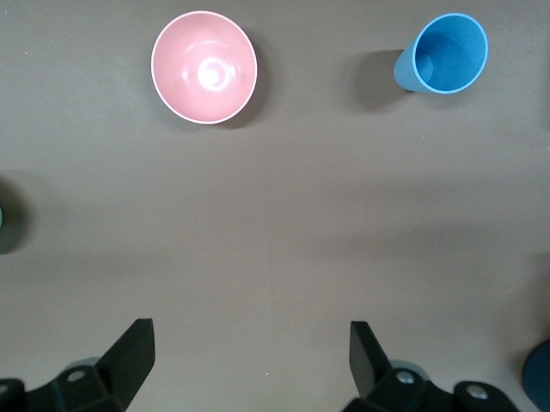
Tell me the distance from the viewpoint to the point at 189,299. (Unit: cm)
55.8 centimetres
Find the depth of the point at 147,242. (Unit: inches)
21.1 inches
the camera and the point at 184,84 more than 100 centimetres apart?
no
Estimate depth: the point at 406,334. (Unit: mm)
567 millimetres
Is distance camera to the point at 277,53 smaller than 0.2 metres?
no
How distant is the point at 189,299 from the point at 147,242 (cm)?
11.8 centimetres
